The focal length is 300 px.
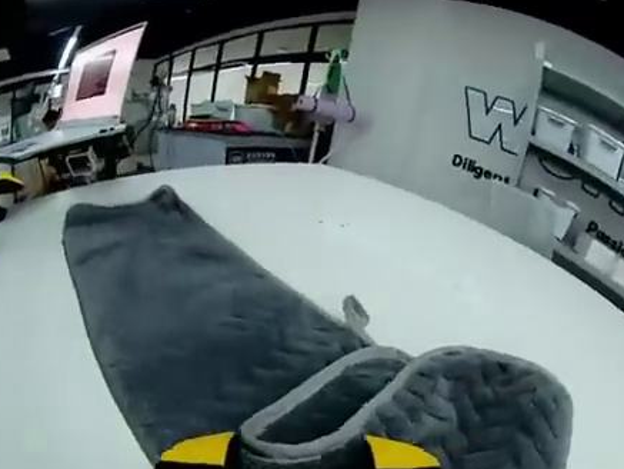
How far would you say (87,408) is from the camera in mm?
120

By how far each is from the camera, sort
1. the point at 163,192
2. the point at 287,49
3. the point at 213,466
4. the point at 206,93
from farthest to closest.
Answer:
the point at 206,93 → the point at 287,49 → the point at 163,192 → the point at 213,466

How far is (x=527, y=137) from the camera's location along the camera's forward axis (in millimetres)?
1493

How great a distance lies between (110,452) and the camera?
0.10m

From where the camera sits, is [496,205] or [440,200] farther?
[440,200]

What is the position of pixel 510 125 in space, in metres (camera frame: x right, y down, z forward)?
(1.547, -0.943, 1.894)

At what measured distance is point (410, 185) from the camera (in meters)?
2.50

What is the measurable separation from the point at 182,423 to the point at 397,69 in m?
2.87

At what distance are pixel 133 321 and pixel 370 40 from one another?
9.970 ft

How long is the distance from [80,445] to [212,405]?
0.283ft

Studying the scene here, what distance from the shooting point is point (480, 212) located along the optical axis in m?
2.17

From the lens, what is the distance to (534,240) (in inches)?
45.65

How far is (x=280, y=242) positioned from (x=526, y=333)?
332 mm

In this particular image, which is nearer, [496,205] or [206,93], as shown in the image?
[496,205]

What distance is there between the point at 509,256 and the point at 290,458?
25.31 inches

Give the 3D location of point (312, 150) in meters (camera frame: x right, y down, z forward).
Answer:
(0.004, -0.750, 2.615)

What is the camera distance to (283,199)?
1.894 feet

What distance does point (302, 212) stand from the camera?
0.52 metres

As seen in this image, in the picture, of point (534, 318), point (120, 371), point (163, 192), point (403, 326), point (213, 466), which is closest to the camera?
point (213, 466)

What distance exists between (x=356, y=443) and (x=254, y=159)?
243.2 centimetres

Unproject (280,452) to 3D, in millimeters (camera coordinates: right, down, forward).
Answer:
(-11, 79, 88)

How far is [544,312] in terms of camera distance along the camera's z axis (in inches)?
13.58

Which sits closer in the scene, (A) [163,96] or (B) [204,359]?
(B) [204,359]
